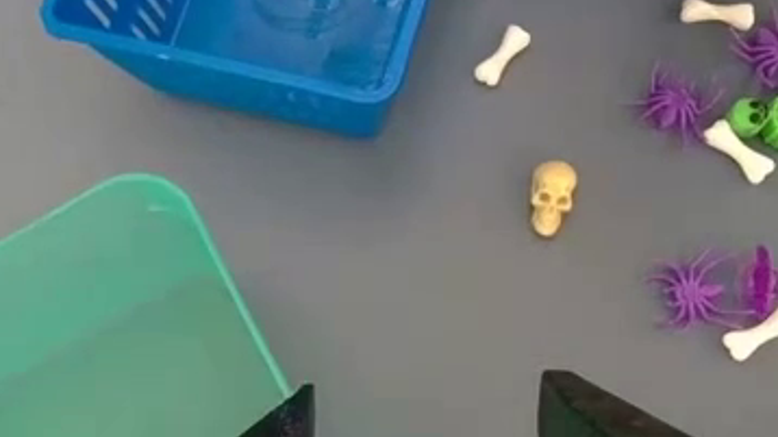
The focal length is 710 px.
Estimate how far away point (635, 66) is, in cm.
25.3
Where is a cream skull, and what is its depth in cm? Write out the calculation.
Location: (553, 177)
Endpoints: (554, 161), (554, 235)
Apparent size = 235 - 161 = 74 px
Actual size ≈ 2.5 cm
Depth = focal length · actual size / apparent size = 710 · 2.5 / 74 = 24.0 cm
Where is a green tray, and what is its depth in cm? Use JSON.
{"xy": [66, 366], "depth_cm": 24.3}
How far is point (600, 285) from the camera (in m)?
0.235
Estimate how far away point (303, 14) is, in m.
0.266
